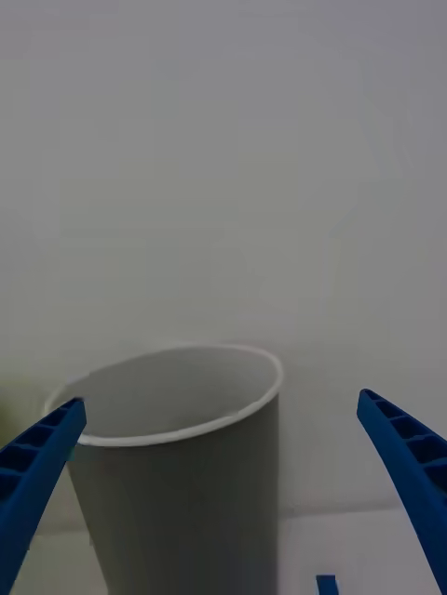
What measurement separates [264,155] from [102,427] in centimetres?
32.7

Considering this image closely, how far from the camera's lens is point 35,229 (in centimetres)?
41.7

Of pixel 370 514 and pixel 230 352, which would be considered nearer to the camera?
pixel 230 352

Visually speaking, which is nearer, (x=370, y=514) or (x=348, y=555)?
(x=348, y=555)

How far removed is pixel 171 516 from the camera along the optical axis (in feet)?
0.825

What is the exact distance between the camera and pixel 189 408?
0.408 meters

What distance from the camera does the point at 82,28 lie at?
0.379 meters

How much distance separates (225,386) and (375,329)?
0.183 meters

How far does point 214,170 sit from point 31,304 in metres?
0.266

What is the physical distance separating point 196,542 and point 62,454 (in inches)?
7.43

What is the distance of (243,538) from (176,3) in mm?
498

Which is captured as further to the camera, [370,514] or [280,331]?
[370,514]

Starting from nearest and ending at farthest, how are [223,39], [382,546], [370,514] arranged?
1. [223,39]
2. [382,546]
3. [370,514]

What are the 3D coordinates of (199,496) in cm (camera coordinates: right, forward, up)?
(-1.6, 25.2, -13.8)

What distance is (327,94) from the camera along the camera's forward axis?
0.378 meters

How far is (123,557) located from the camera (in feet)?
0.882

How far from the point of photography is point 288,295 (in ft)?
1.358

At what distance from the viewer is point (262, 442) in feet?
0.891

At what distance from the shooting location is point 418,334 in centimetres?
41.5

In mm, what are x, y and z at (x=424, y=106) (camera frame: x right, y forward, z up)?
(210, 376, 200)

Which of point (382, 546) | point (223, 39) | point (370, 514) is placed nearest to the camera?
point (223, 39)

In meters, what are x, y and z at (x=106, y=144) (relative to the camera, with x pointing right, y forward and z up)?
(-0.127, 0.398, 0.169)

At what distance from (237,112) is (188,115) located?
52 mm
